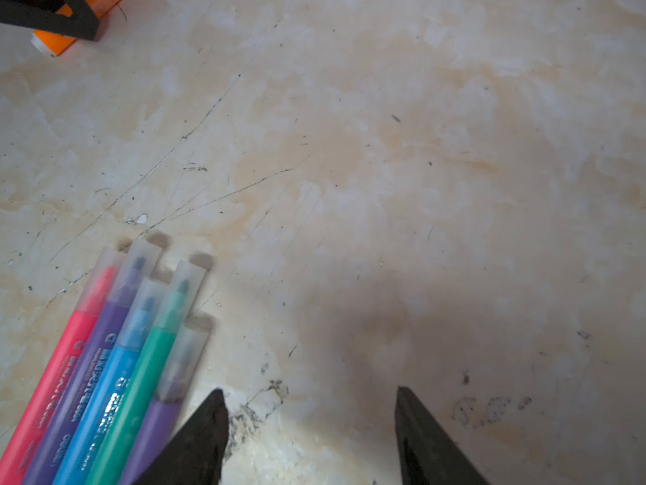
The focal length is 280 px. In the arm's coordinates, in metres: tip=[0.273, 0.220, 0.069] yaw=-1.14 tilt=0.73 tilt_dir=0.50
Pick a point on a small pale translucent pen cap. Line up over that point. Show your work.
Small pale translucent pen cap: pixel (191, 337)
Spot straight below the gripper: (319, 380)
Gap right in the picture ≈ -0.070 m
Gap up in the picture ≈ 0.019 m
Picture right, in the arm's axes = (cos(yaw), sin(yaw)) = (cos(-1.14), sin(-1.14)) = (0.418, -0.909)
Picture up, in the arm's axes = (-sin(yaw), cos(yaw)) = (0.909, 0.418)
Move = gap right × picture right + gap up × picture up = -0.070 × (0.418, -0.909) + 0.019 × (0.909, 0.418) = (-0.012, 0.072) m
Target = tip + move = (0.273, 0.220) + (-0.012, 0.072) = (0.261, 0.292) m
Length of the move = √((-0.012)² + 0.072²) = 0.073 m
Already lined up (within 0.02 m)? 0.073 ≥ 0.02, so no
